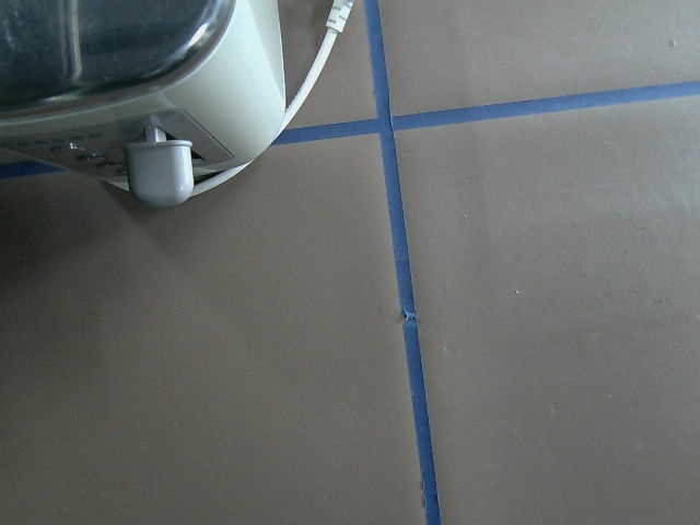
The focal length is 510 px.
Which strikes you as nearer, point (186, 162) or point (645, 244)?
point (186, 162)

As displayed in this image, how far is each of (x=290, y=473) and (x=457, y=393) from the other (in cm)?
12.8

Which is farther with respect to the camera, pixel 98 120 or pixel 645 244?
pixel 645 244

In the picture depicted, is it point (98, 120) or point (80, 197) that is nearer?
point (98, 120)

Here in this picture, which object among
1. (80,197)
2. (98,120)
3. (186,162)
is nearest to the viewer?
(98,120)

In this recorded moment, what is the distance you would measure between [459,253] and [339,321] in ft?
0.313

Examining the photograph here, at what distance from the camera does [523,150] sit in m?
0.352

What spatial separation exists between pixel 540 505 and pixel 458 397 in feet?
0.314

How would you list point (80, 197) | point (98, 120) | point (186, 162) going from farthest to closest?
point (80, 197) > point (186, 162) > point (98, 120)

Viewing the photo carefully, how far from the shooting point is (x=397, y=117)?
351 mm

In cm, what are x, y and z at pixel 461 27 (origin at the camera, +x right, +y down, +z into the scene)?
(7.6, -16.4, 35.0)

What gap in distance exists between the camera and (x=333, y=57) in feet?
1.145

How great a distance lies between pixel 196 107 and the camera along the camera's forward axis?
0.205 meters

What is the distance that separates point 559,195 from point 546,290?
67mm

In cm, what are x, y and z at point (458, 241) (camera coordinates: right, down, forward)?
(7.5, -1.7, 35.2)

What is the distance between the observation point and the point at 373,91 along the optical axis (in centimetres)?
35.0

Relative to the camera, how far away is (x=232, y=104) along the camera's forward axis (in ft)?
0.734

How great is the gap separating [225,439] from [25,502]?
14.4cm

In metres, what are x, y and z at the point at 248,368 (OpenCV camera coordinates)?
(-0.070, 0.071, 0.350)

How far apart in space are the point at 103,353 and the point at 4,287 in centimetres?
8.1

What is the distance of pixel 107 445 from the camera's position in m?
0.348

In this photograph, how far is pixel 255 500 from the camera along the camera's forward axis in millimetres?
351

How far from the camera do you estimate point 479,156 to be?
0.352m
